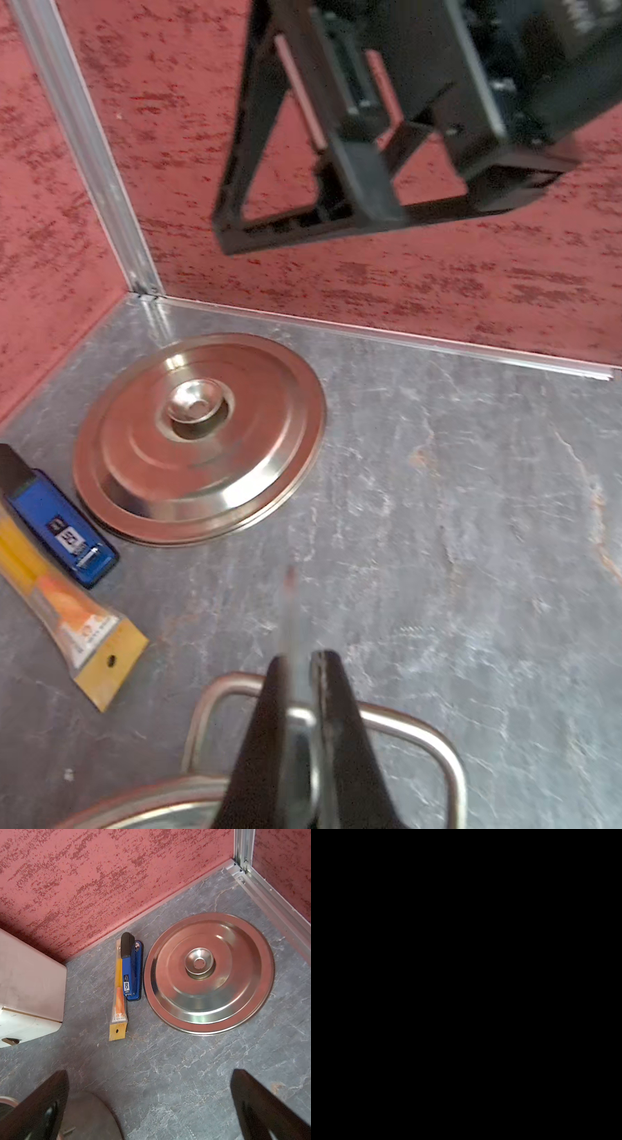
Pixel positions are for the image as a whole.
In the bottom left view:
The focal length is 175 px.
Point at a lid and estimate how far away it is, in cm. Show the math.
Pixel: (237, 958)
Edges: (144, 987), (273, 960)
Span in the image = sqrt((273 - 144)^2 + (987 - 960)^2) = 132 px
Actual span: about 26.0 cm
Depth = focal length * actual span / span in the image = 175 * 26.0 / 132 = 34.5 cm
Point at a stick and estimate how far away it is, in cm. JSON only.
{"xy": [118, 991], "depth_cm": 42.2}
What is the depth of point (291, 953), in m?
0.316
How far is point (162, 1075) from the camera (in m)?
0.332
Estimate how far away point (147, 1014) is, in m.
0.390
